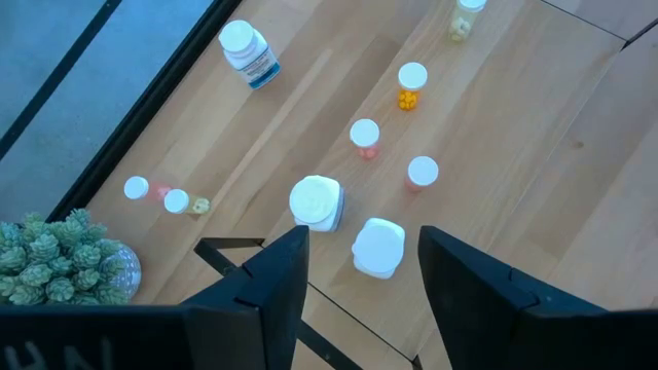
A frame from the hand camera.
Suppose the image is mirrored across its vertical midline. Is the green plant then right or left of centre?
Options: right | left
right
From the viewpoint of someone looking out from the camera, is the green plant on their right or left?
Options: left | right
left
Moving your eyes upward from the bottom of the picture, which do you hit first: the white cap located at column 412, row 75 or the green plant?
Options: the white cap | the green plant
the green plant
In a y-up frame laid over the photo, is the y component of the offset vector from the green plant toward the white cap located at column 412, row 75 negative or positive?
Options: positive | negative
positive
